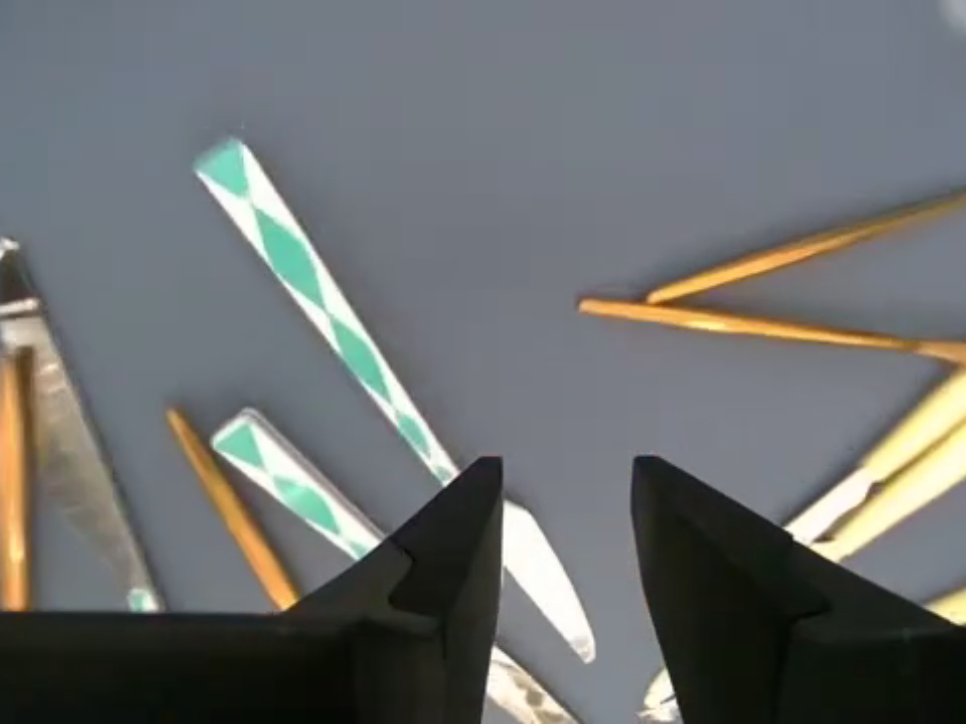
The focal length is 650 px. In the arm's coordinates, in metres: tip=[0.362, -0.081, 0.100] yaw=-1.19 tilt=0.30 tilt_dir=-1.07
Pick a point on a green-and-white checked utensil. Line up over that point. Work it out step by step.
Green-and-white checked utensil: at (329, 312)
Going straight down, the gripper lands at: (438, 329)
Gap right in the image ≈ -0.033 m
Gap up in the image ≈ 0.009 m
Image right, in the arm's axes = (cos(yaw), sin(yaw)) = (cos(-1.19), sin(-1.19)) = (0.372, -0.928)
Image up, in the arm's axes = (-sin(yaw), cos(yaw)) = (0.928, 0.372)
Move = gap right * image right + gap up * image up = -0.033 * (0.372, -0.928) + 0.009 * (0.928, 0.372) = (-0.004, 0.034) m
Goal = tip + move = (0.362, -0.081) + (-0.004, 0.034) = (0.358, -0.047) m
Distance to move = sqrt((-0.004)^2 + 0.034^2) = 0.034 m
Lined up already (within 0.02 m)? 0.034 >= 0.02, so no
